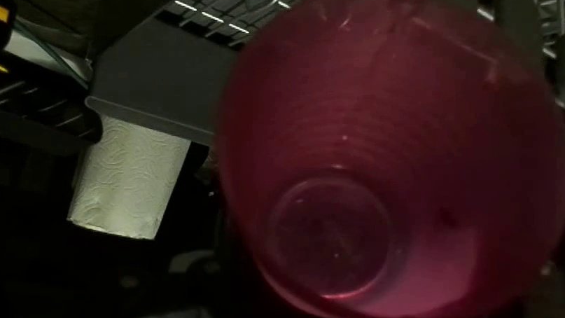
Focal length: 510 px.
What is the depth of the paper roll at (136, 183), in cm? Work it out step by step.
Physical size ≈ 12.9 cm
Opposite edges: (81, 167), (170, 194)
Size in the image = √((170 − 81)² + (194 − 167)²) = 93 px
Distance = focal length × physical size / size in the image = 510 × 12.9 / 93 = 70.7 cm
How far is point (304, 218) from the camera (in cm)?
10.0
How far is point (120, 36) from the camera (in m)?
0.410
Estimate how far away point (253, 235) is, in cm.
10.1
